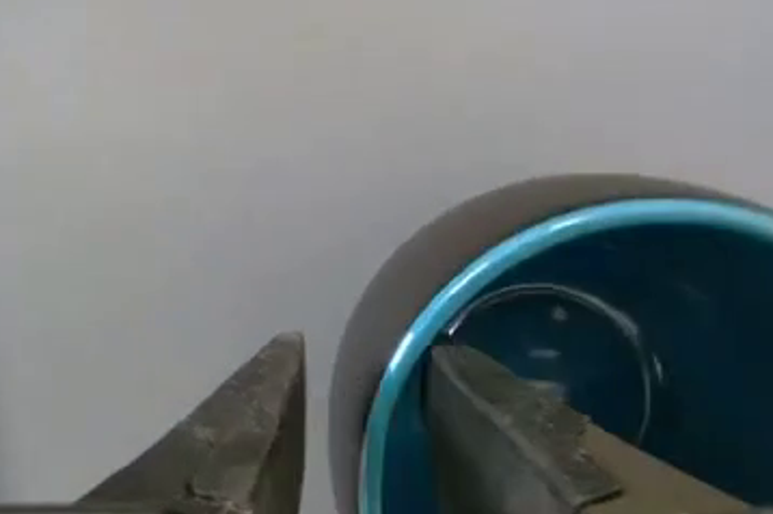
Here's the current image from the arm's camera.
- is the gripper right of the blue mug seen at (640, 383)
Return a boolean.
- false
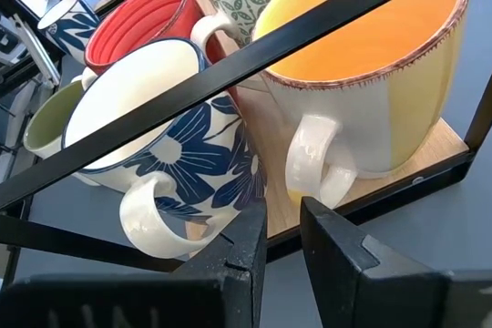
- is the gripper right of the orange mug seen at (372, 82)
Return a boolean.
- false
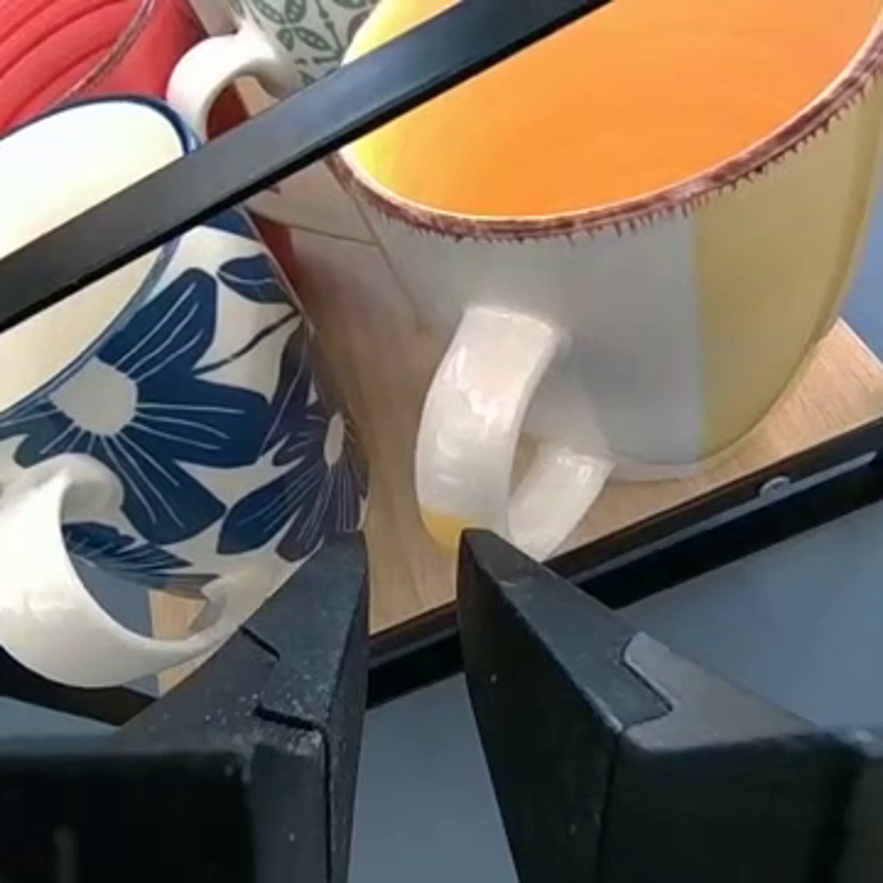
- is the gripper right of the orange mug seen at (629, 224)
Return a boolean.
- false
